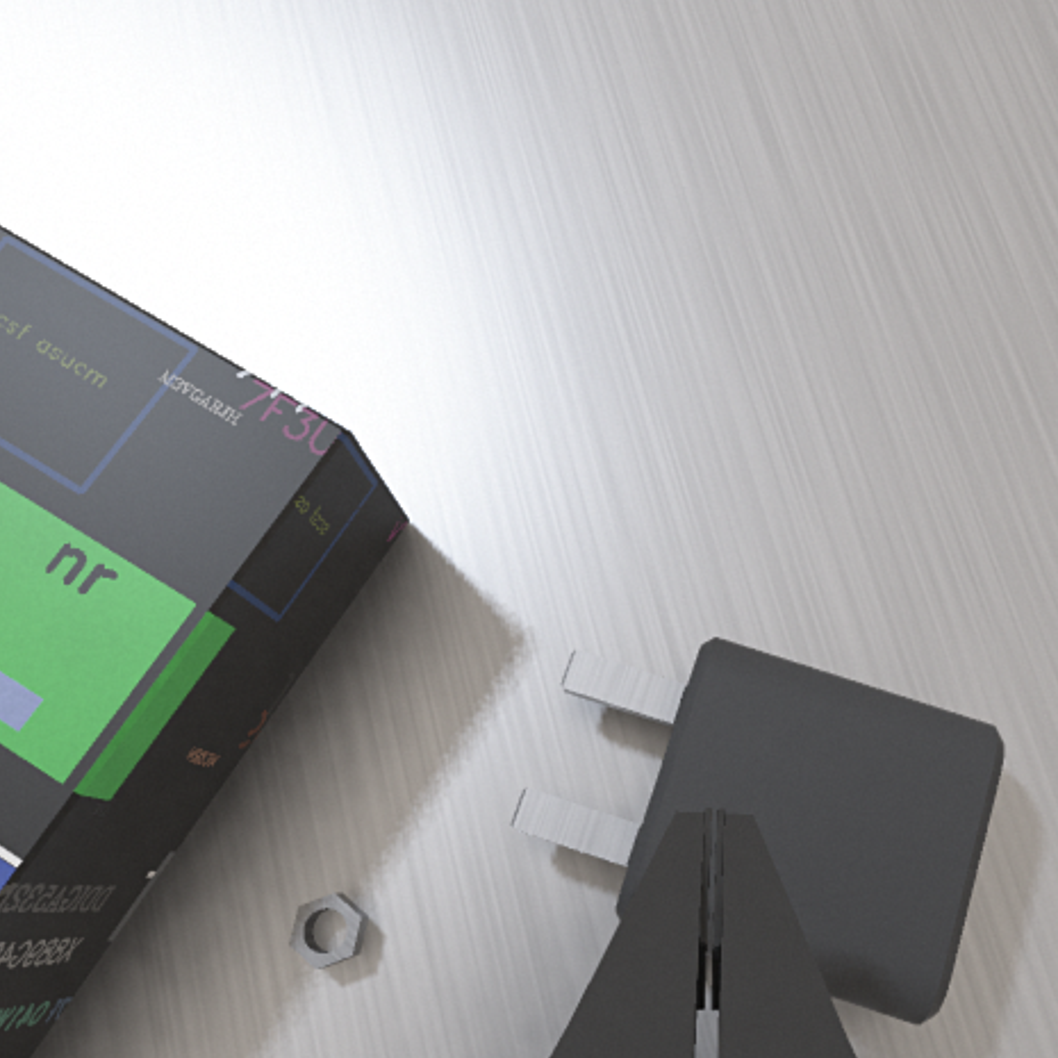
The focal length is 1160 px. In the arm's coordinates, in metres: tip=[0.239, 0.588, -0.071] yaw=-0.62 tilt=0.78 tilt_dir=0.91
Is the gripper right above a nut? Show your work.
Nut: pixel (306, 931)
Spot straight below the gripper: (704, 850)
Offset right in the image ≈ -0.059 m
Offset up in the image ≈ -0.014 m
Image right, in the arm's axes = (cos(yaw), sin(yaw)) = (cos(-0.62), sin(-0.62)) = (0.814, -0.581)
Image up, in the arm's axes = (-sin(yaw), cos(yaw)) = (0.581, 0.814)
Move = offset right · image right + offset up · image up = -0.059 · (0.814, -0.581) + (-0.014) · (0.581, 0.814) = (-0.056, 0.023) m
Goal = tip + move = (0.239, 0.588) + (-0.056, 0.023) = (0.183, 0.611) m
Distance to move = √((-0.056)² + 0.023²) = 0.061 m
Lined up (within 0.02 m)? 0.061 ≥ 0.02, so no
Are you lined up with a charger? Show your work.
Charger: pixel (822, 802)
Spot straight below the gripper: (704, 850)
Offset right in the image ≈ 0.016 m
Offset up in the image ≈ 0.008 m
Image right, in the arm's axes = (cos(yaw), sin(yaw)) = (cos(-0.62), sin(-0.62)) = (0.814, -0.581)
Image up, in the arm's axes = (-sin(yaw), cos(yaw)) = (0.581, 0.814)
Move = offset right · image right + offset up · image up = 0.016 · (0.814, -0.581) + 0.008 · (0.581, 0.814) = (0.018, -0.003) m
Goal = tip + move = (0.239, 0.588) + (0.018, -0.003) = (0.257, 0.585) m
Distance to move = √(0.018² + (-0.003)²) = 0.018 m
Lined up (within 0.02 m)? 0.018 < 0.02, so yes
